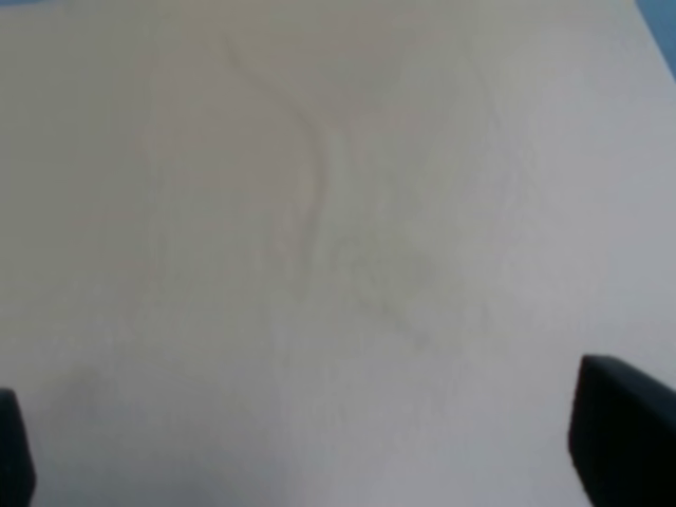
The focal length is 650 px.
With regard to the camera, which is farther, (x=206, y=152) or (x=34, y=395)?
(x=206, y=152)

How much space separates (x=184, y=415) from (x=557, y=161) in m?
0.31

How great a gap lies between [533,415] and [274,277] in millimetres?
184

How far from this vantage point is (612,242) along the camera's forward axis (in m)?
0.43

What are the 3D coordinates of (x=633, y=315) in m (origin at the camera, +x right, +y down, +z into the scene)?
(0.180, 0.030, 0.407)

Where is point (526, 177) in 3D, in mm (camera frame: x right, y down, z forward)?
(130, -63, 462)

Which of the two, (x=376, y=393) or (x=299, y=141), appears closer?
(x=376, y=393)

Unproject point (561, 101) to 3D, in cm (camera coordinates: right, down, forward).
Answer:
(16.5, -12.5, 49.5)

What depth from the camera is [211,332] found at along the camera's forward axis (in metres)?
0.41

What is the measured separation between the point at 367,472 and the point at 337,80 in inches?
11.97

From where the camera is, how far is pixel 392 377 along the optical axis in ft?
1.29

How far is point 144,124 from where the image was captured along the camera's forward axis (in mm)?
503

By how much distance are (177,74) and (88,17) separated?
4.42 inches

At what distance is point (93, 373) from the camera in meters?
0.40

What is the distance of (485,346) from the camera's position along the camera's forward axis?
0.40 metres

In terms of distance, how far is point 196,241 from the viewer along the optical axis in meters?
0.45

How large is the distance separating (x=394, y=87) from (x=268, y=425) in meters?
0.28

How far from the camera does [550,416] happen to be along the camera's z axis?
37.8 cm

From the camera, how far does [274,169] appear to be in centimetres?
47.6

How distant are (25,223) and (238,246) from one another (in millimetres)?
154
